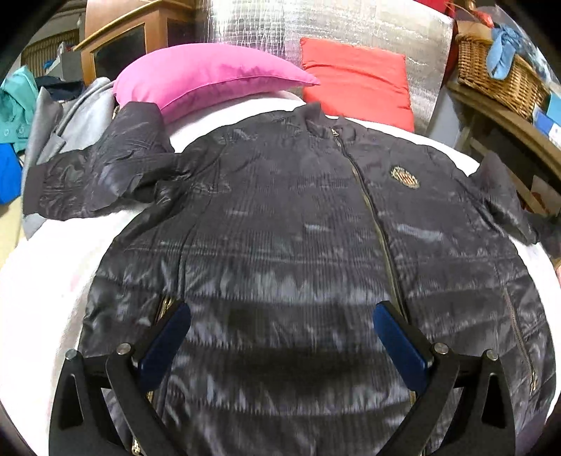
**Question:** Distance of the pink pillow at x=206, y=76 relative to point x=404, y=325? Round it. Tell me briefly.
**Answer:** Straight-line distance, point x=404, y=325 to the pink pillow at x=206, y=76: 0.41 meters.

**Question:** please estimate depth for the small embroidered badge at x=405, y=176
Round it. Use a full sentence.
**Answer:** The small embroidered badge at x=405, y=176 appears at a camera distance of 0.26 meters.

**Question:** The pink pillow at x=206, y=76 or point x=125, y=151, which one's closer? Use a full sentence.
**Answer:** In the depth comparison of point x=125, y=151 and the pink pillow at x=206, y=76, the closer one is point x=125, y=151.

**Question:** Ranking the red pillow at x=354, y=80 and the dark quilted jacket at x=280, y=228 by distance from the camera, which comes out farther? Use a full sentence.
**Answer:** Seen from the camera, of the red pillow at x=354, y=80 and the dark quilted jacket at x=280, y=228 the further one is the red pillow.

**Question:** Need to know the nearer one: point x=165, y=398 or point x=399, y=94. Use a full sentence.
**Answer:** Of point x=165, y=398 and point x=399, y=94, the shallower in depth is point x=165, y=398.

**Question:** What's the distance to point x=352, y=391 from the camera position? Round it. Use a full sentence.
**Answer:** From the viewpoint of this photo, point x=352, y=391 is 0.10 meters away.

